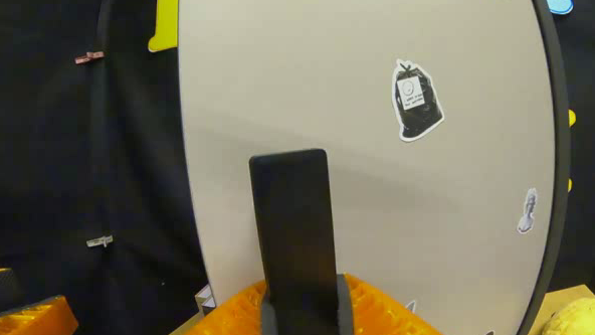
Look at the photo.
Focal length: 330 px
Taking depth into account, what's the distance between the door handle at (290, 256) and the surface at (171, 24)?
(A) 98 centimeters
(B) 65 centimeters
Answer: A
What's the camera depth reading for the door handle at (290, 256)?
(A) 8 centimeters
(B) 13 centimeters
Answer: B
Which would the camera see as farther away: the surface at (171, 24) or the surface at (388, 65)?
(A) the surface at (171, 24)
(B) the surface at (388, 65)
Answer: A
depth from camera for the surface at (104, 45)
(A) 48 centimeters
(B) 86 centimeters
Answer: B
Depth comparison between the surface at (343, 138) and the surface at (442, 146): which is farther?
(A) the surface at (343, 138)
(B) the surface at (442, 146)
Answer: B
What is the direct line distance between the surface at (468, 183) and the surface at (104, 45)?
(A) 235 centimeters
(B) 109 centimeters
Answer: B
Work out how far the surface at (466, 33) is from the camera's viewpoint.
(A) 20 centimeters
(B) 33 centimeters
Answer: A
